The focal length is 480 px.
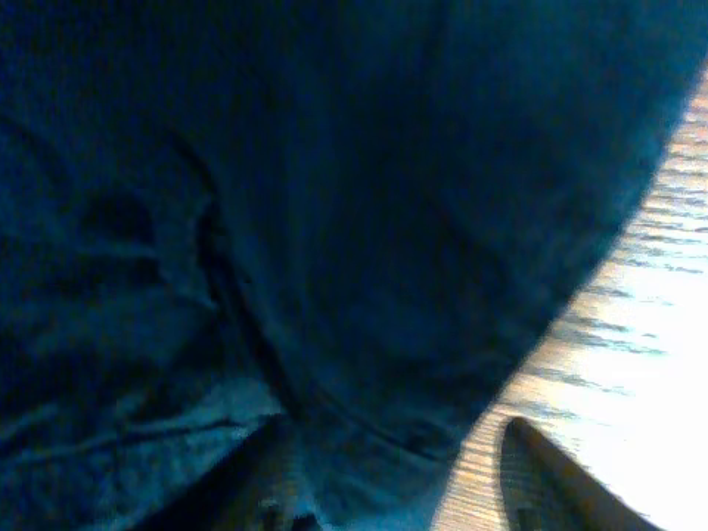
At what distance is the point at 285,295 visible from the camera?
104 millimetres

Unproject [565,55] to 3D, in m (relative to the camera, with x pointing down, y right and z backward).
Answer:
(-0.031, 0.031, -0.068)

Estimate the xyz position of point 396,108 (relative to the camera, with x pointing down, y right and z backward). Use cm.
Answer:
(-2.7, 0.7, -8.1)

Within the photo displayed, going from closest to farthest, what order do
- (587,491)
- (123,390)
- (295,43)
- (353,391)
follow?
(587,491), (295,43), (353,391), (123,390)

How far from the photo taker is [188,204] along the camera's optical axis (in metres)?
0.105

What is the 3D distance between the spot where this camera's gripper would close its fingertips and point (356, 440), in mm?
18

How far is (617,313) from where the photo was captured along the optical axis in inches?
3.40

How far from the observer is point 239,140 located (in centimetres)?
9.7

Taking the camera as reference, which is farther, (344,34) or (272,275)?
(272,275)

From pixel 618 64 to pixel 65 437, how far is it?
156 millimetres

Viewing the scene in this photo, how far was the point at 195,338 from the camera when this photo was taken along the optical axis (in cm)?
11.6

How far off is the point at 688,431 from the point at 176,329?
113 mm

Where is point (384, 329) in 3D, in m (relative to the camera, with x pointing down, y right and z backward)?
(0.013, 0.006, -0.096)

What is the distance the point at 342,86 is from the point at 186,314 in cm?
6.5

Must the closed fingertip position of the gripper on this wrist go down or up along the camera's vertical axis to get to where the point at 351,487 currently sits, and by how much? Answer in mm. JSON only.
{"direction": "down", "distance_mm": 19}

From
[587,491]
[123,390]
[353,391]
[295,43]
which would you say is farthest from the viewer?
[123,390]

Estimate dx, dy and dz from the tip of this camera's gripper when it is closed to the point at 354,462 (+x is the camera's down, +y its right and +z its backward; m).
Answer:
(0.012, -0.008, -0.019)

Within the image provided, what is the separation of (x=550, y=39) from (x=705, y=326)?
58 millimetres

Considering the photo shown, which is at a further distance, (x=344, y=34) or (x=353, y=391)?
(x=353, y=391)

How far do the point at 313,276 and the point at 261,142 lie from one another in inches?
1.11

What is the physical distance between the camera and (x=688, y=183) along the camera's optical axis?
7.4 cm

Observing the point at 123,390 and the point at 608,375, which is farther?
the point at 123,390

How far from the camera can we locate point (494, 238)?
0.083 meters

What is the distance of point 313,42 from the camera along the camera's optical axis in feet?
0.272

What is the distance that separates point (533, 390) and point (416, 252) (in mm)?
41

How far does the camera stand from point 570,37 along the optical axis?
6.7 centimetres

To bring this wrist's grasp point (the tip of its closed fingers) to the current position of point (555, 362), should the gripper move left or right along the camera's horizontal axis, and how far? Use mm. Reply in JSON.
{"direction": "right", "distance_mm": 33}
